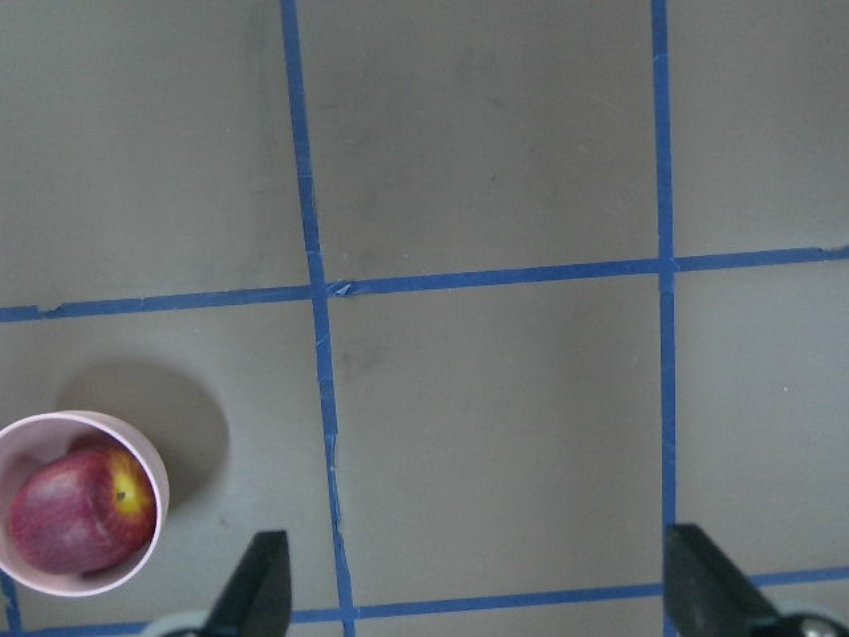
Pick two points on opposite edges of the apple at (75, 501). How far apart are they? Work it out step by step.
True size ≈ 7.1 cm
Edge pixels: (55, 460), (108, 566)
Apparent size = √((108 - 55)² + (566 - 460)²) = 119 px
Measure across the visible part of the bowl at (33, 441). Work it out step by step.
True size ≈ 11.8 cm
Edge pixels: (84, 412), (84, 595)
Apparent size = 595 - 412 = 183 px
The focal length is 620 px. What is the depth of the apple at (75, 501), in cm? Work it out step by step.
Depth = focal length · true size / apparent size = 620 · 7.1 / 119 = 37.0 cm
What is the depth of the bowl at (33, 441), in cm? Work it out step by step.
Depth = focal length · true size / apparent size = 620 · 11.8 / 183 = 40.0 cm
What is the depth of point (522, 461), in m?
0.43
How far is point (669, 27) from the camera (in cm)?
39.1
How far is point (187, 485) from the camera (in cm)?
43.1
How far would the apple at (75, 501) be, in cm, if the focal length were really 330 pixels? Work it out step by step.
Depth = focal length · true size / apparent size = 330 · 7.1 / 119 = 19.7 cm
